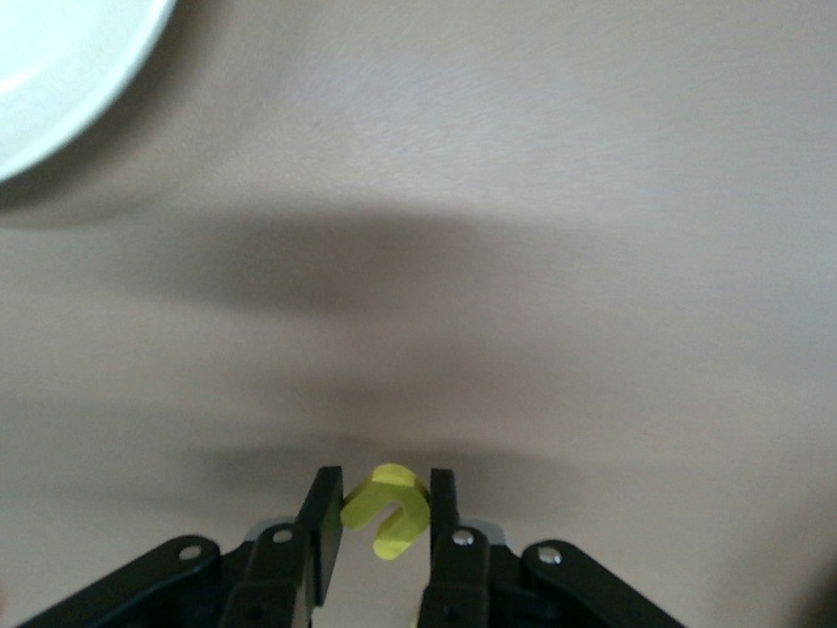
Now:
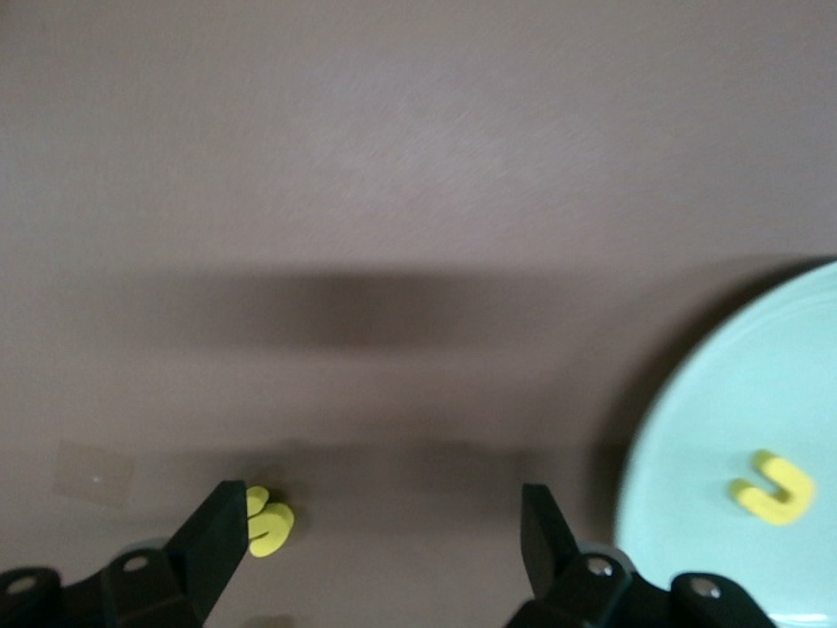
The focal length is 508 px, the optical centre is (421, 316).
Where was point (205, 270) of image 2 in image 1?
[436, 393]
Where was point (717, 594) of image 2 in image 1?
on the gripper
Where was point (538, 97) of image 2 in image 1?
[817, 264]
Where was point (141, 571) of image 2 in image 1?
on the gripper
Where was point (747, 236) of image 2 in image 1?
out of view
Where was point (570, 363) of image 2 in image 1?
[784, 525]
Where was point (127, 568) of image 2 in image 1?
on the gripper
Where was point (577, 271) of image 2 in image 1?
[812, 440]
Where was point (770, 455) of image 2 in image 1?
out of view
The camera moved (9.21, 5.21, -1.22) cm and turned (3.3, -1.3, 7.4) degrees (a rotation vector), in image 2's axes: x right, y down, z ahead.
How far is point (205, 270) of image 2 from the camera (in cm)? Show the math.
Same point in image 1: (436, 393)
Lens distortion: small
With the camera's turn undone = (436, 393) rotated by (-3.3, 1.3, -7.4) degrees = (460, 420)
Shift in x = 460 - 205 = 255 px
Pixels from centre = 460 - 421 = 39 px
Depth = (focal length × move right - pixels from centre × move ahead) / shift = (508 × 9.21 - 39 × (-1.22)) / 255 = (4678.68 - (-47.58)) / 255 = 4726.26 / 255 = 18.5 cm
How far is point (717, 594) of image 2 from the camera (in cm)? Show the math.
Same point in image 1: it moves with the camera, so can't triangulate
Depth ≈ 9.5 cm
